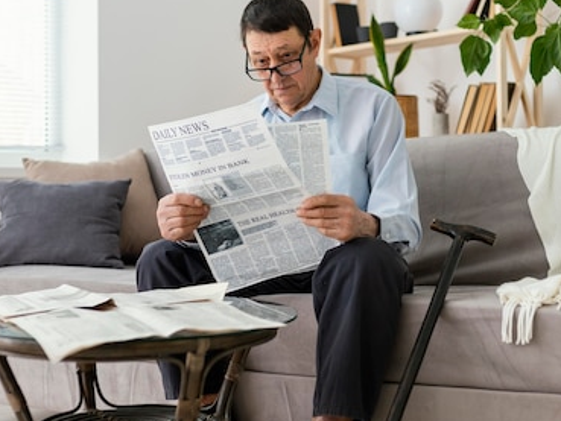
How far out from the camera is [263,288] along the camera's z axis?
196cm

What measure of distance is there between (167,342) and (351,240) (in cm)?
63

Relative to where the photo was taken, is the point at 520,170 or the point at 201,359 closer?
the point at 201,359

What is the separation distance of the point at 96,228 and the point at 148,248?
77 cm

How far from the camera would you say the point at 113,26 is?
334 cm

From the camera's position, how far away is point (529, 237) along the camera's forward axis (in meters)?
2.22

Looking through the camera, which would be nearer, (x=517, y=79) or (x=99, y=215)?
(x=99, y=215)

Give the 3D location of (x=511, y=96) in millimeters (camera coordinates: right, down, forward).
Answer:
(797, -393, 3265)

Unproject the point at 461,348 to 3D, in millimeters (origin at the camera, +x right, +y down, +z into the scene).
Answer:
(338, 258, 1762)

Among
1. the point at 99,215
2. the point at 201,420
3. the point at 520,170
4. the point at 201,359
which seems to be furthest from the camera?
the point at 99,215

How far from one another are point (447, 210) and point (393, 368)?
629 mm

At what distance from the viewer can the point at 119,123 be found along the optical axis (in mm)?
3360

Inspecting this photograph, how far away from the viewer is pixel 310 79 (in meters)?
2.01

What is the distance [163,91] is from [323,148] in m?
1.90

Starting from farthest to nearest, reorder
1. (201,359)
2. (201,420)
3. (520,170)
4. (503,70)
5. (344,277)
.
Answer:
(503,70) → (520,170) → (344,277) → (201,420) → (201,359)

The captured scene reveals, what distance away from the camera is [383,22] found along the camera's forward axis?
3.94m

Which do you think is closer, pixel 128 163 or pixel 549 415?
pixel 549 415

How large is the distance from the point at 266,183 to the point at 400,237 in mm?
351

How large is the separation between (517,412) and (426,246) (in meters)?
0.69

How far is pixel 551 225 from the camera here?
220 centimetres

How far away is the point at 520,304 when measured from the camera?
172 cm

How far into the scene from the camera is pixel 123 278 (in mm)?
2354

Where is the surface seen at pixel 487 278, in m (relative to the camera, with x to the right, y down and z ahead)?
(0.49, 0.16, 2.23)
